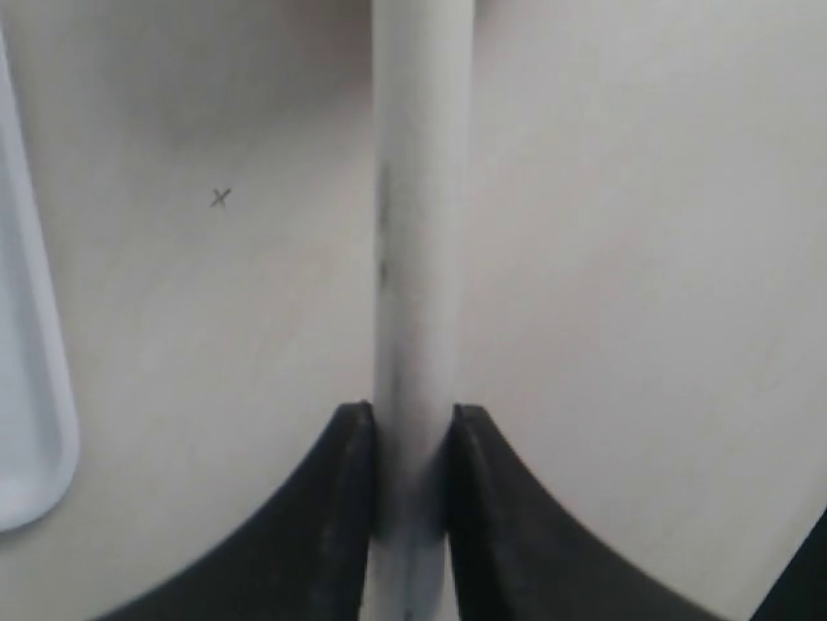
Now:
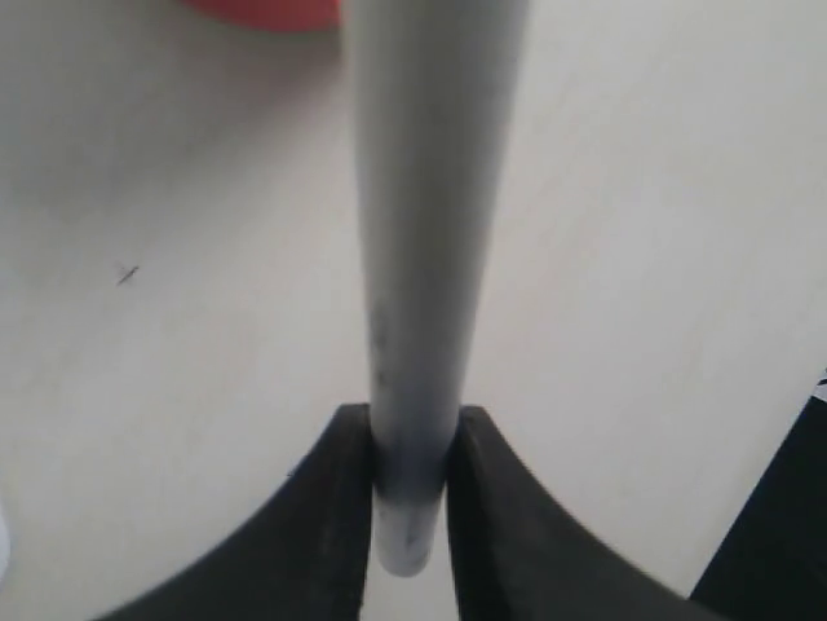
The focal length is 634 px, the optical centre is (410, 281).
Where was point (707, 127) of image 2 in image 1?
[795, 97]
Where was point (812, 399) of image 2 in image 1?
out of view
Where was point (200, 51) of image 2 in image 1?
out of view
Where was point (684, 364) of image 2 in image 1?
[763, 345]
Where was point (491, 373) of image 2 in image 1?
[554, 335]
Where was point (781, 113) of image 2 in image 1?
out of view
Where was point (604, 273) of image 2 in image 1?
[678, 241]
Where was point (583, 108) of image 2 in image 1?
[663, 69]
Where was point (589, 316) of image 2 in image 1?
[661, 285]
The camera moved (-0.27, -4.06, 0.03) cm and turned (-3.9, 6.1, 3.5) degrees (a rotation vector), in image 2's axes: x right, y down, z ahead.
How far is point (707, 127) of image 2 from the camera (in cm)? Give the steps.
Same point in image 1: (795, 97)
Lens distortion: small
Without the rotation = (795, 97) rotated by (3.9, -6.1, -3.5) degrees = (703, 40)
Disparity in y = 40 - 127 = -87 px
Pixels from centre = 40 - 281 = -241 px
Depth = (focal length * move down - pixels from centre * move ahead) / disparity = (634 * (-4.06) - (-241) * 0.03) / (-87) = (-2574.04 - (-7.23)) / (-87) = -2566.81 / (-87) = 29.5 cm
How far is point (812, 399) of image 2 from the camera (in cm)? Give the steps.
Same point in image 1: out of view, so can't triangulate
Depth ~ 33.5 cm
